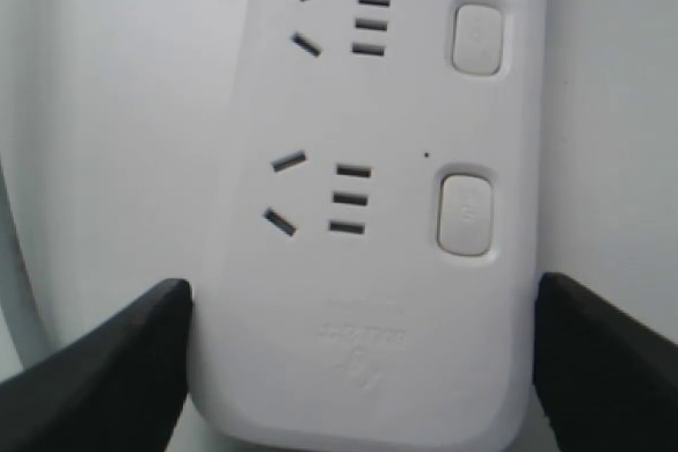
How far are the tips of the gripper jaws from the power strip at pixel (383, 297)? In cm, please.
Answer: 1.1 cm
